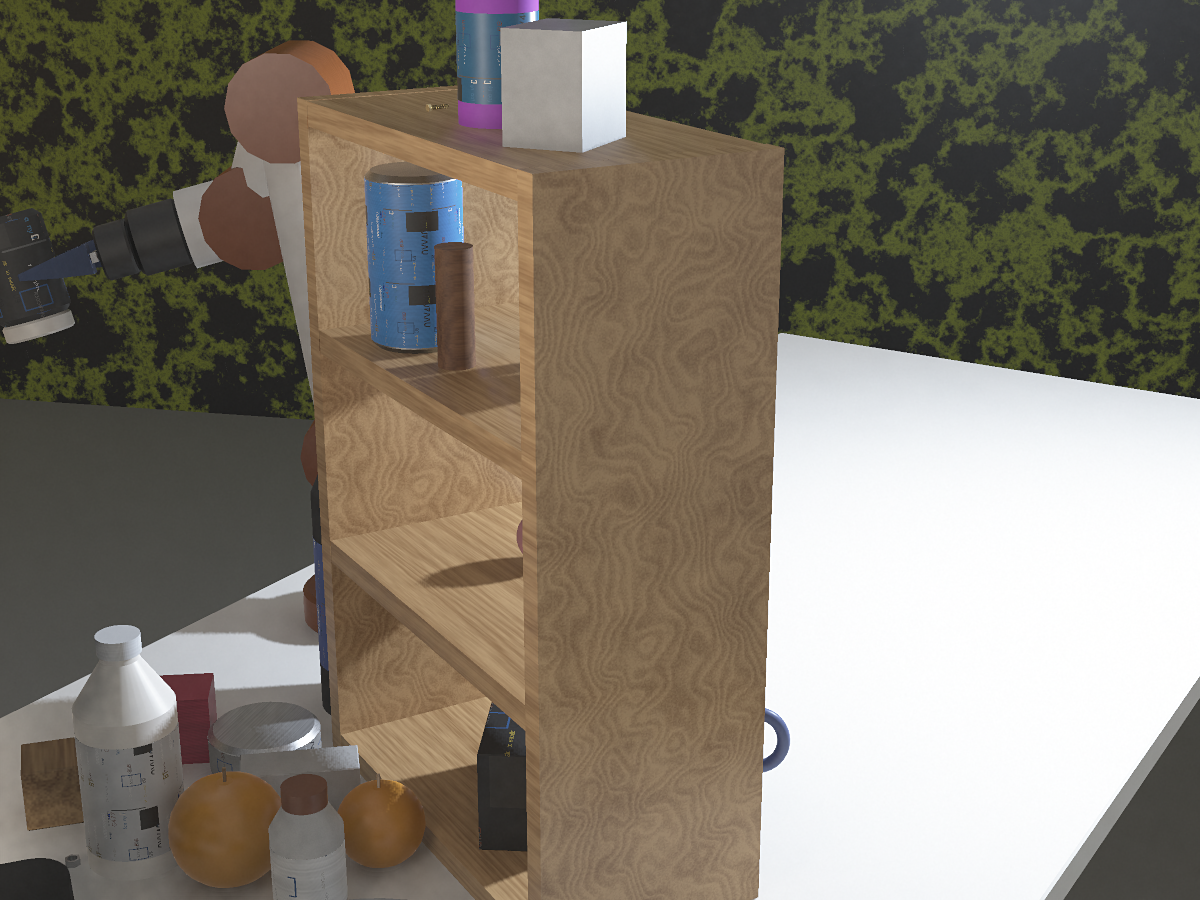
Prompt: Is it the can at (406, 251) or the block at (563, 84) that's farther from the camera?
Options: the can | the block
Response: the can

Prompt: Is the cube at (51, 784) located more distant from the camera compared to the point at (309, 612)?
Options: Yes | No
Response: No

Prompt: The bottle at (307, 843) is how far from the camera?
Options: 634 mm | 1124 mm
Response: 1124 mm

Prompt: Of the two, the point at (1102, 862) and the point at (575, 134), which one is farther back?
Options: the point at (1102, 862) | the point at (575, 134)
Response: the point at (1102, 862)

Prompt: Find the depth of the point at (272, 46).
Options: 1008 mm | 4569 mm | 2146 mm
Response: 4569 mm

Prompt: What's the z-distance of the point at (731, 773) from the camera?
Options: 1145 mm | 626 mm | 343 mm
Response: 1145 mm

